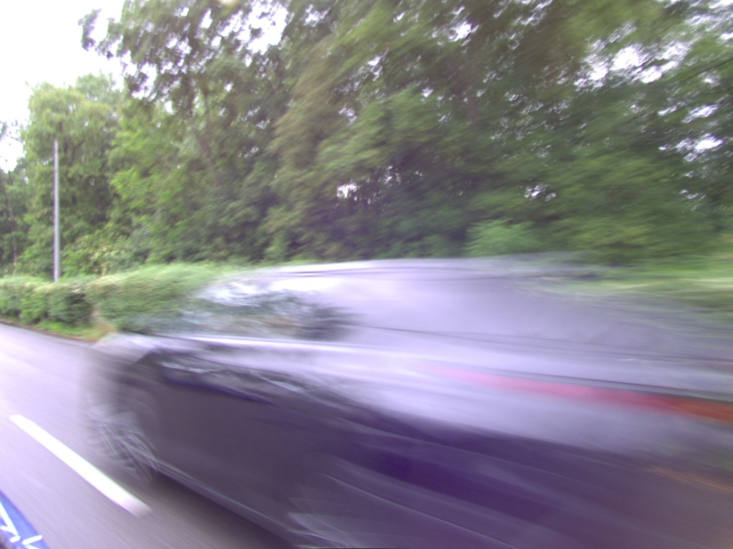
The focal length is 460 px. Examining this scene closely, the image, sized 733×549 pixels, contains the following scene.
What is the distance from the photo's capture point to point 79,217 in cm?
3325

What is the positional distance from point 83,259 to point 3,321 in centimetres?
1097

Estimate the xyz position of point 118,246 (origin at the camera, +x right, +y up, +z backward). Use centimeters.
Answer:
(-1416, 154, -2586)

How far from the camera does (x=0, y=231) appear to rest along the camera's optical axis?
4829 cm

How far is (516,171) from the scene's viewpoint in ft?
44.2

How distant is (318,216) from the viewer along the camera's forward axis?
17.1 m

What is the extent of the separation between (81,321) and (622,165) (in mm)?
15850

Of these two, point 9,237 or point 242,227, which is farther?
point 9,237

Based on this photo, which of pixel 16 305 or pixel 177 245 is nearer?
pixel 16 305

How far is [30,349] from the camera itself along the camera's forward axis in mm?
10798

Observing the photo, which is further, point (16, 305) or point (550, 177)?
point (16, 305)

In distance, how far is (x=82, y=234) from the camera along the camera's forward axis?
107 feet

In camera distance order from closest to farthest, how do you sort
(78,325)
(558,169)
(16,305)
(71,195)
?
(558,169) < (78,325) < (16,305) < (71,195)

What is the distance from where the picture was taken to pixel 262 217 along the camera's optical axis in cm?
2099

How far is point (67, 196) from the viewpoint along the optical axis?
1277 inches

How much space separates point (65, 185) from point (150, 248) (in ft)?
49.2

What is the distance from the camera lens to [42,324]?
15899mm

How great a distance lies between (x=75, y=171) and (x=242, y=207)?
66.0ft

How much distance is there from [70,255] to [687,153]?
1382 inches

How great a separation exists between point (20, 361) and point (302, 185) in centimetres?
959

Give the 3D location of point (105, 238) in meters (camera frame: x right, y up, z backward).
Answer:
(-17.81, 2.40, -30.85)

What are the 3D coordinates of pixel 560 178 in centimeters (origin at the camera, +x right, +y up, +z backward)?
(550, 267, -1310)

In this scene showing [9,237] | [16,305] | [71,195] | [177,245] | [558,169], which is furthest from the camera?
[9,237]
